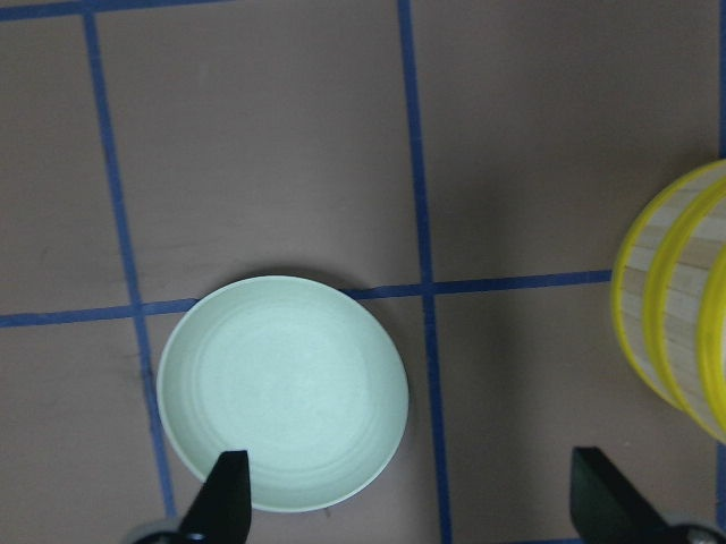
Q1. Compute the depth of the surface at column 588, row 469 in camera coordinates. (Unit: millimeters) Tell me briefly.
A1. Somewhere near 135 millimetres.

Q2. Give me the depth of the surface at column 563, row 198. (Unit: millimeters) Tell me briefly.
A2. About 445 millimetres from the camera.

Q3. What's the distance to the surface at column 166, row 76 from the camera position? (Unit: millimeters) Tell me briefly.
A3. About 449 millimetres.

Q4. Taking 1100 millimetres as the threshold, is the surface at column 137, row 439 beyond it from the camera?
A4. no

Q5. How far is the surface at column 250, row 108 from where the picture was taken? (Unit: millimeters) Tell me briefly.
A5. Around 449 millimetres.

